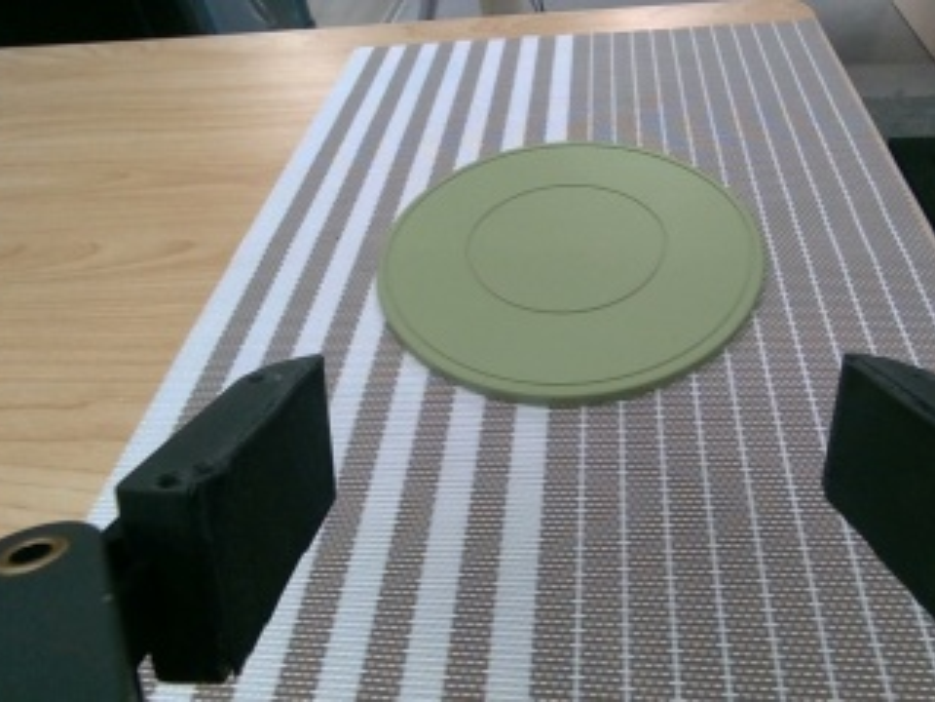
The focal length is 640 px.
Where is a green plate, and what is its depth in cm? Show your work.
Pixel: (568, 270)
Edges: (381, 273), (761, 273)
Size in pixels = 761 − 381 = 380 px
Physical size ≈ 15.5 cm
Depth = focal length × physical size / size in pixels = 640 × 15.5 / 380 = 26.1 cm
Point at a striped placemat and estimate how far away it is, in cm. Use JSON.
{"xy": [594, 551], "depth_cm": 18.6}
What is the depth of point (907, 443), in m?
0.077
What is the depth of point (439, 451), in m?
0.214
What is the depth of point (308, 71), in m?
0.416
